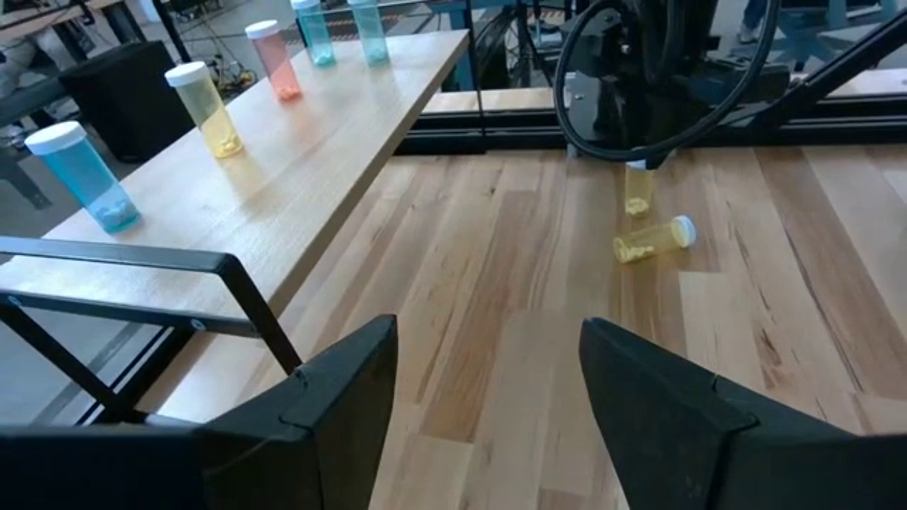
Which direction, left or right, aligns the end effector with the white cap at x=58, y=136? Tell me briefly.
left

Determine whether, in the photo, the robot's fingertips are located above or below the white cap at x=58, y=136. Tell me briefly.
The robot's fingertips appear below the white cap at x=58, y=136 in the photo.

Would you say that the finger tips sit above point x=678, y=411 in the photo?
Yes.

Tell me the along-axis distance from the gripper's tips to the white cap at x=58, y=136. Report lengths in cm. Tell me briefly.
14.9 centimetres ahead.

